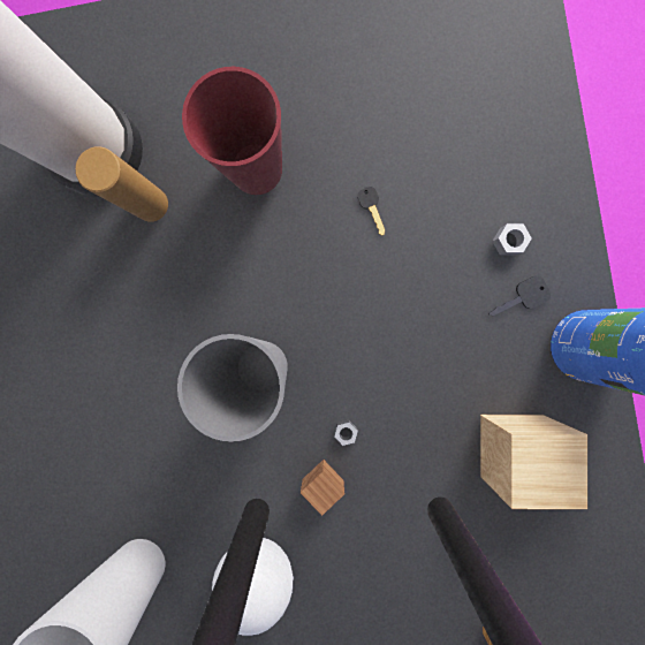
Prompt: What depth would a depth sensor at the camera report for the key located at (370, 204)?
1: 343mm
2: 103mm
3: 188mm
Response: 1

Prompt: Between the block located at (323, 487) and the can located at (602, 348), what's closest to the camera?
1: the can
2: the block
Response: 1

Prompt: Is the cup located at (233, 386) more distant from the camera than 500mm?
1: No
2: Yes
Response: 1

